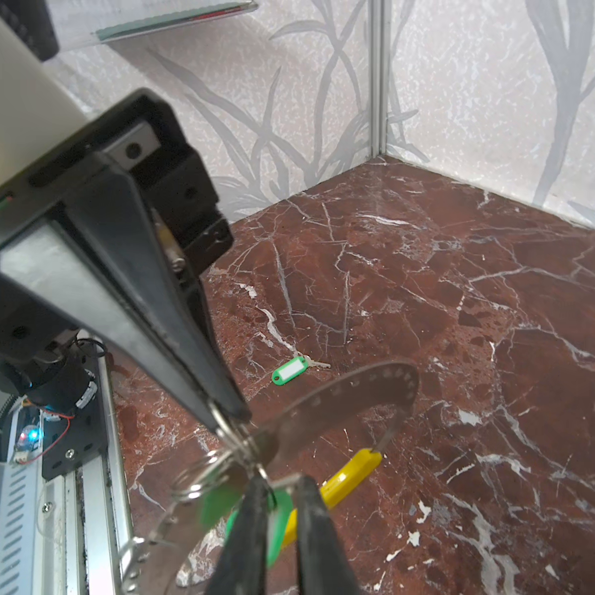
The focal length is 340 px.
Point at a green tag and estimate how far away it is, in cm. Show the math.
Position in the image: (298, 364)
Endpoints: (272, 381), (306, 359)
Size in the image = √((306 - 272)² + (381 - 359)²) = 40 px
True size ≈ 4.9 cm
Distance = focal length · true size / size in the image = 340 · 4.9 / 40 = 41.7 cm
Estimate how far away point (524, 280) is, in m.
0.452
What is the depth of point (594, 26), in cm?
44.1
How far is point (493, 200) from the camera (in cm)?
59.6
